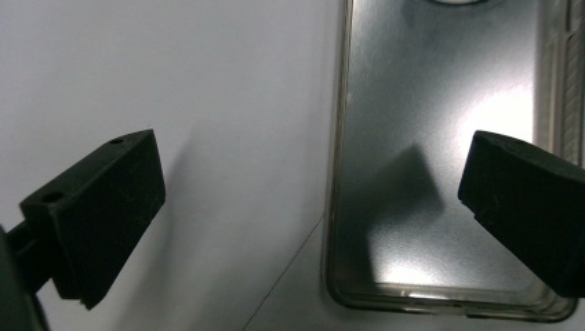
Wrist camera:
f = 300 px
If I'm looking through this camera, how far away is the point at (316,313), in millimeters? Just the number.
101
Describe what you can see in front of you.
A shiny grey rectangular item with rounded corners and a clear-looking rim lies on a pale surface, running out of view at the top. A thin dark line crosses the surface beside it, and light reflects brightly off its face. Two black jaws reach in from the sides and cast soft shadows.
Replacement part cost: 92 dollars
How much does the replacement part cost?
The replacement part costs 92 dollars.
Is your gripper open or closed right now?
It is open, with a wide gap between its two fingers.
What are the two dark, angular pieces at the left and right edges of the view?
They are the black fingers of your gripper.
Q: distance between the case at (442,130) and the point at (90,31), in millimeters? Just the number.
130
